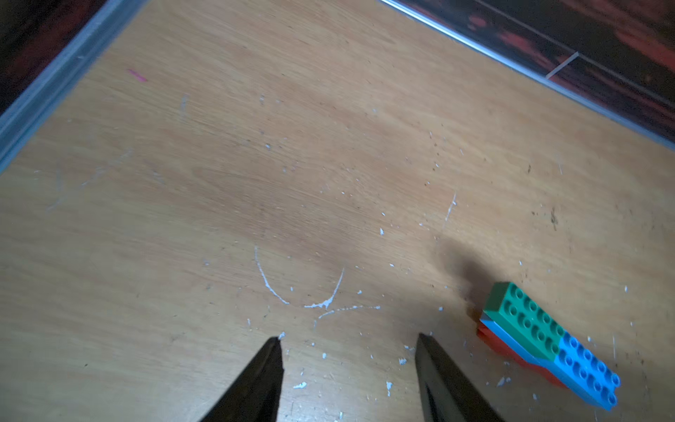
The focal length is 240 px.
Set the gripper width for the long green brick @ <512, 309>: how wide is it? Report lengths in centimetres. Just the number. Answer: 3.5
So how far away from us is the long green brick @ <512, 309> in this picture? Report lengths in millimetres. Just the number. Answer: 211
